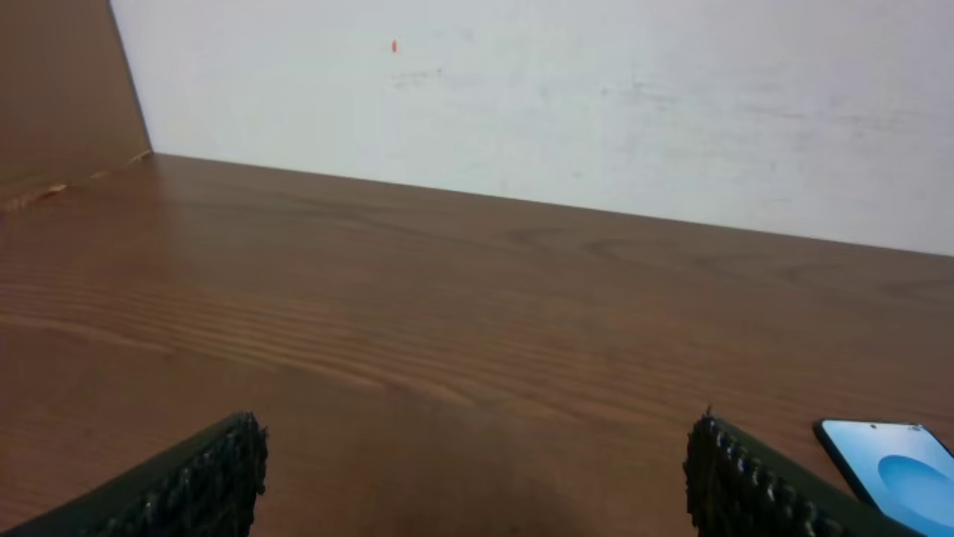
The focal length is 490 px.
What's the planar correction from the current tool axis to the phone in mm? right by 255 mm, down by 164 mm
Would moving the gripper 200 mm in its pointing direction leave it still before the phone? no
